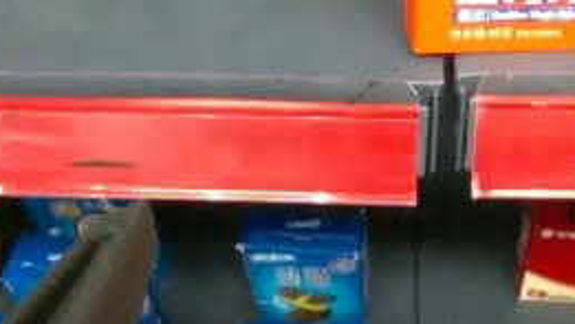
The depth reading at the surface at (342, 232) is five hundred ninety-three millimetres.
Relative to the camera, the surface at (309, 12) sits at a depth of three hundred nineteen millimetres.
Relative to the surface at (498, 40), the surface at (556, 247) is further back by three hundred forty millimetres.
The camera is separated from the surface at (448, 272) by seven hundred ten millimetres.
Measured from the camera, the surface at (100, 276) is one hundred five millimetres away.
